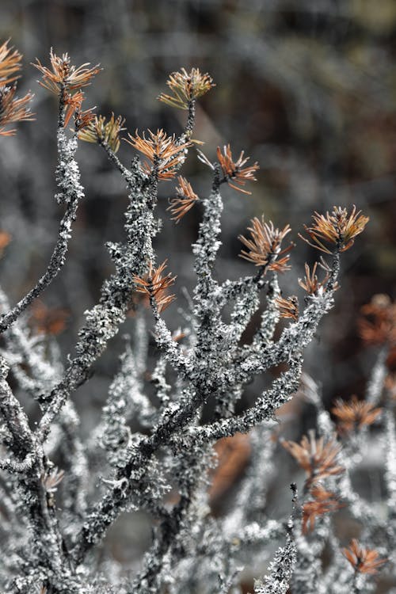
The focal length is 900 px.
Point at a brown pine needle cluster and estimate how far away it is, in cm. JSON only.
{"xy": [335, 229], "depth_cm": 54.5}
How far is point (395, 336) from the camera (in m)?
0.744
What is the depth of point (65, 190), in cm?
54.4
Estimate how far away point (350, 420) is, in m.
0.701
